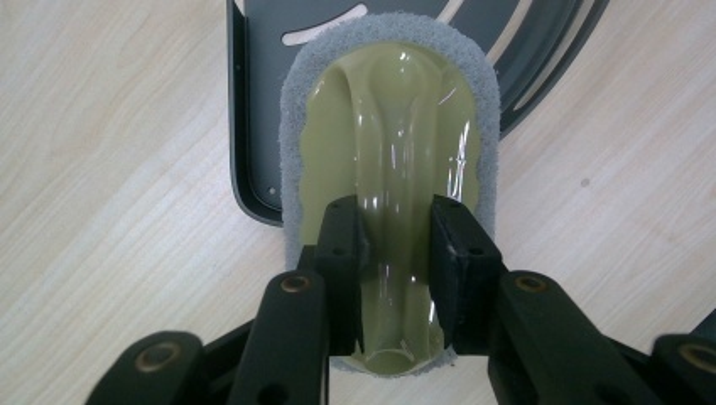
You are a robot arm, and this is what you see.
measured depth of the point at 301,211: 122 millimeters
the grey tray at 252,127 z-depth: 230 millimeters
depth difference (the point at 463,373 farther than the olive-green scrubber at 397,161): 179 millimeters
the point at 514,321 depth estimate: 64 millimeters
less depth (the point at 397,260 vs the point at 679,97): the point at 397,260
